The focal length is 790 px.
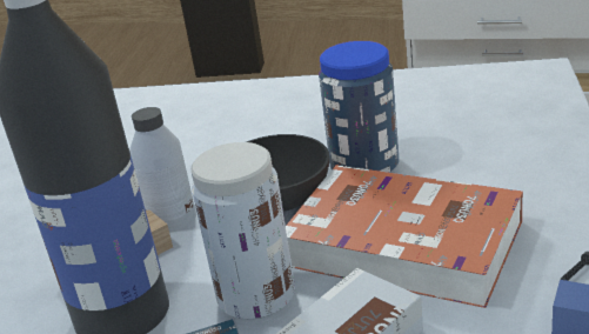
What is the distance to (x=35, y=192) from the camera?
614 mm

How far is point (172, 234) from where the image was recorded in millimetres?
822

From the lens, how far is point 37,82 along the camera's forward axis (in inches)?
22.37

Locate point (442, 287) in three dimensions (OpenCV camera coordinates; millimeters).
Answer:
(127, 103, 676)

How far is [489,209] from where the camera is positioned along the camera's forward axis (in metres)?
0.72

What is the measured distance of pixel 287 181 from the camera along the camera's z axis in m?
0.88

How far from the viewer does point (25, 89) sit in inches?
22.40

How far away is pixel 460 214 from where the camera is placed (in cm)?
72.4

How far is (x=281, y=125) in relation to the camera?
1008 millimetres

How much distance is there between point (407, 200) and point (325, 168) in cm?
9.8

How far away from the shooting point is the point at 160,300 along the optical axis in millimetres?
699

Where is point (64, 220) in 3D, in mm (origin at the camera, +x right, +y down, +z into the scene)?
(-181, 42, 619)

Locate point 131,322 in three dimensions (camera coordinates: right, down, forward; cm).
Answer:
(-14.0, 13.4, 67.8)
